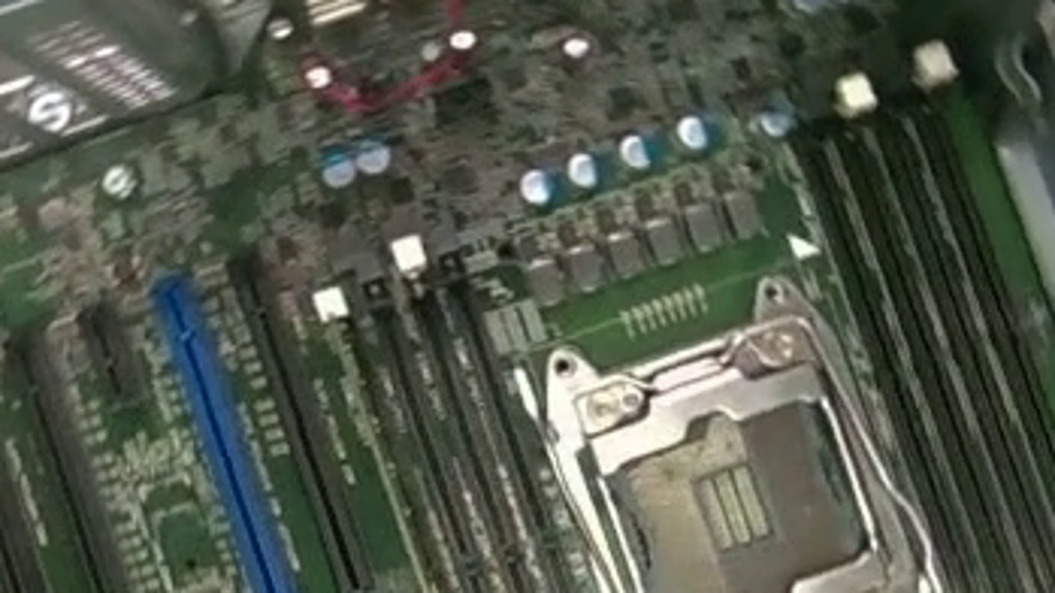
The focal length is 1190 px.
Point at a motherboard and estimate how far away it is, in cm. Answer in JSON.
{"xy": [572, 337], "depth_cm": 30.3}
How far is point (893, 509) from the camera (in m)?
0.296
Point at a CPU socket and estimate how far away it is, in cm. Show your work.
Pixel: (745, 518)
Opposite edges: (595, 554), (881, 458)
Size in pixels = √((881 − 595)² + (554 − 458)²) = 302 px
Real size ≈ 7.5 cm
Distance from the camera = focal length × real size ÷ size in pixels = 1190 × 7.5 ÷ 302 = 29.6 cm
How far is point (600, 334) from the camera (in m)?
0.302
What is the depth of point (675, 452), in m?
0.298
